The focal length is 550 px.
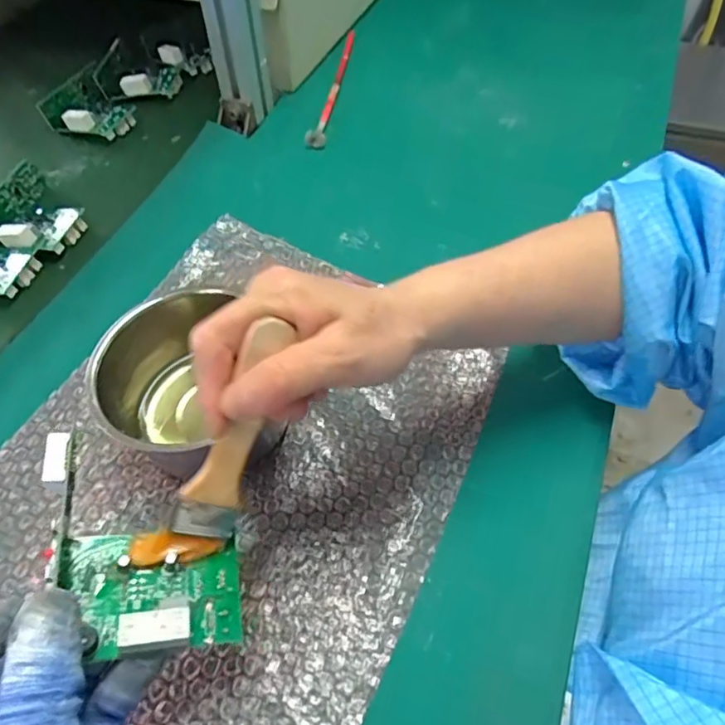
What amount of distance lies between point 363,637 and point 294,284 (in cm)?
20.4

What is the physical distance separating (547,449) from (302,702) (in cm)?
21.0

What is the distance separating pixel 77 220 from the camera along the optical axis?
515 mm

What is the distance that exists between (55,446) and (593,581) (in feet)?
1.06

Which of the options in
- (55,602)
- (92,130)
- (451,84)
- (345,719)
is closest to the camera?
(55,602)

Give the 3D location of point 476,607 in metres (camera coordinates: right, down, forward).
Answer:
(0.066, 0.142, 0.319)

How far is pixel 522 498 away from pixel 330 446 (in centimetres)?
12.9

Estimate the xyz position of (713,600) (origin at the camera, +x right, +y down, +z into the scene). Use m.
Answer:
(0.144, 0.097, 0.225)

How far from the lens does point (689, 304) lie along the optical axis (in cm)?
30.9

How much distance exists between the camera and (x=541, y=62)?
0.85 metres

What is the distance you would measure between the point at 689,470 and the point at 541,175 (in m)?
0.47

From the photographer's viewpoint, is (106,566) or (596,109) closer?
(106,566)

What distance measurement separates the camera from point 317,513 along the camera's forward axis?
1.146 feet

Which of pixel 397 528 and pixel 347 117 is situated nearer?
pixel 397 528

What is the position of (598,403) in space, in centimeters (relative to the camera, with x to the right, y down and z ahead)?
(15.8, 2.8, 36.9)

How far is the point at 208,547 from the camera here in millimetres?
274

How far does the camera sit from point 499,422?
37.7 centimetres

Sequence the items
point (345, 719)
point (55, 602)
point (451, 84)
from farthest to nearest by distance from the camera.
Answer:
point (451, 84), point (345, 719), point (55, 602)

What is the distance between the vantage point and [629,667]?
8.49 inches

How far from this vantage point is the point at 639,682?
0.687 feet

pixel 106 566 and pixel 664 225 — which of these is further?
pixel 664 225

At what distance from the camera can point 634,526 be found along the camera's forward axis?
0.926 ft

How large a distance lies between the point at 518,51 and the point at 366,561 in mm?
798
